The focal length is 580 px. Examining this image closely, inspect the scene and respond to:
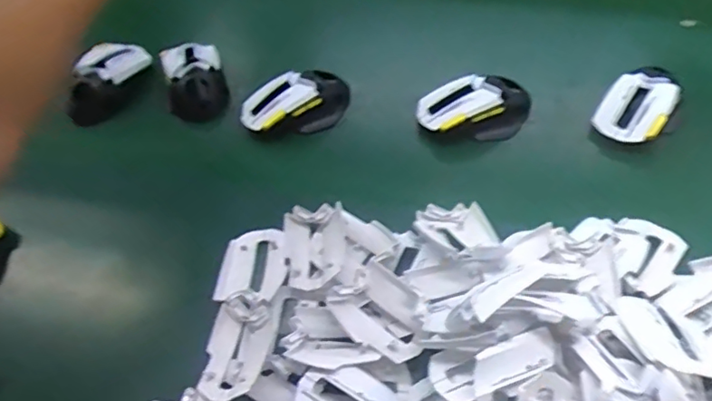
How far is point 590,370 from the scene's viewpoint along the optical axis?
399 mm

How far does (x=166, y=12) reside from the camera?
686 mm

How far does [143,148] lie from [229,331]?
0.29 meters

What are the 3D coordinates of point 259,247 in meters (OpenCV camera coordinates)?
(-0.087, 0.042, 0.522)

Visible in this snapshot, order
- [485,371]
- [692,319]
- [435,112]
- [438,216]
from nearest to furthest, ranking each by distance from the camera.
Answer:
[485,371] → [692,319] → [438,216] → [435,112]

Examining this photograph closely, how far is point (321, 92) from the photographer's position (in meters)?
0.61

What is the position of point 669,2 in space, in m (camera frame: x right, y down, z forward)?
(0.403, -0.254, 0.742)

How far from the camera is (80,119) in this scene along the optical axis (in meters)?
0.62

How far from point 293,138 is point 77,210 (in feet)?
0.79

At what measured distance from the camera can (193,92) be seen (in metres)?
0.64

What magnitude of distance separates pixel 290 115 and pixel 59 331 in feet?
1.00

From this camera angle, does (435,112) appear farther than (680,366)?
Yes

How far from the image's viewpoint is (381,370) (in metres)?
0.45

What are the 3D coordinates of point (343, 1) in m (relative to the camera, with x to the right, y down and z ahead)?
(-0.018, -0.299, 0.868)

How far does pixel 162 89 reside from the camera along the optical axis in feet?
2.06

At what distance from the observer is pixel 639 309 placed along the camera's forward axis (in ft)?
1.39

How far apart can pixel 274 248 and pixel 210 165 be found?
0.685 ft

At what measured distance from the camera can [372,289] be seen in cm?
46.5

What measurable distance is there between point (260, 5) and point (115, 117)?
310 millimetres

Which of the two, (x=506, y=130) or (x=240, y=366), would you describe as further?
(x=506, y=130)

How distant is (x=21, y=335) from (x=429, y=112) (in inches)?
17.60

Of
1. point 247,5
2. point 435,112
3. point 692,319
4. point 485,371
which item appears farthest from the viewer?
point 247,5
